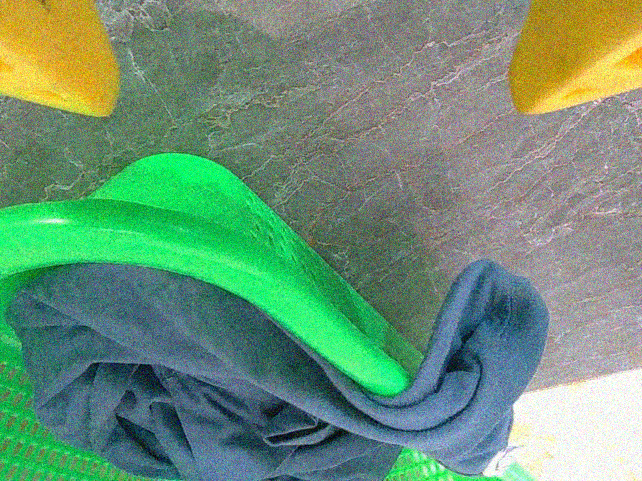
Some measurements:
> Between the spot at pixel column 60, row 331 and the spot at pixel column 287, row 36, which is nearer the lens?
the spot at pixel column 287, row 36
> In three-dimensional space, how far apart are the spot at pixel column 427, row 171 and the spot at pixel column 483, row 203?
4.1 cm
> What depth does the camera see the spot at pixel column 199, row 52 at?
14.8 cm
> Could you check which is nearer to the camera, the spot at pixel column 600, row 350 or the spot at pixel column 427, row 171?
the spot at pixel column 427, row 171
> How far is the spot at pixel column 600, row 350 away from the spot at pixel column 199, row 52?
37.6 cm
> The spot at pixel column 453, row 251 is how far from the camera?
23.3 cm
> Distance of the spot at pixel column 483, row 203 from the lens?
21.0 cm
